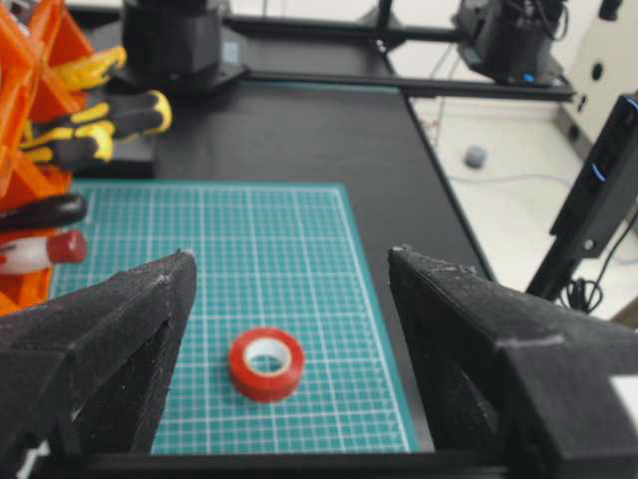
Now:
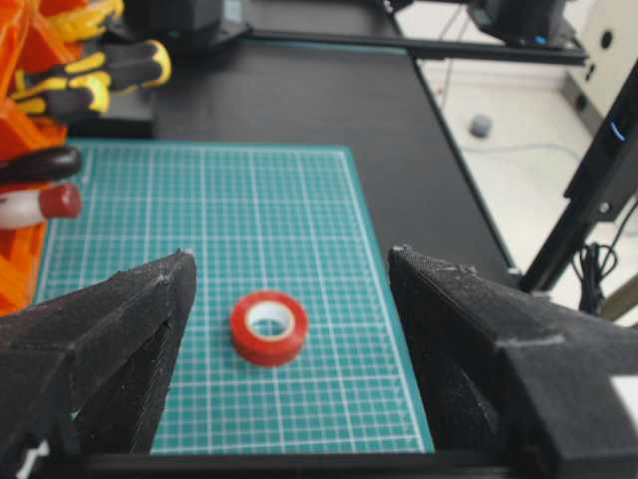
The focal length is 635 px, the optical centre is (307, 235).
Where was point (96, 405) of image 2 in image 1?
on the gripper
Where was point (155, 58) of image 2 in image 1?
[156, 107]
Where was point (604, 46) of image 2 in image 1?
[595, 78]
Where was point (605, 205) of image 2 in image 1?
[589, 242]
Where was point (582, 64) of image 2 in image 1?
[570, 100]
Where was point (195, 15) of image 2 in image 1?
[194, 58]
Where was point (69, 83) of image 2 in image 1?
[75, 133]
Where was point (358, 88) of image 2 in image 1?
[352, 127]
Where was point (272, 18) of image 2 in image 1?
[269, 59]
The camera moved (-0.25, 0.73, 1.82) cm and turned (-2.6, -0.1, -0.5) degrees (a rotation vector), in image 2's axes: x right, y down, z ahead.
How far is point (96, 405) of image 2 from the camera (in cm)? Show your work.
In image 1: it moves with the camera, so can't triangulate
Depth ≈ 12.7 cm
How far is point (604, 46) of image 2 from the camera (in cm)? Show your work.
In image 1: (595, 78)
Lens distortion: small
Corrected for the turn = (595, 78) rotated by (2.6, 0.1, 0.5) degrees = (601, 49)
Shift in x = 601 - 604 = -3 px, too small to triangulate
Depth ≈ 221.3 cm
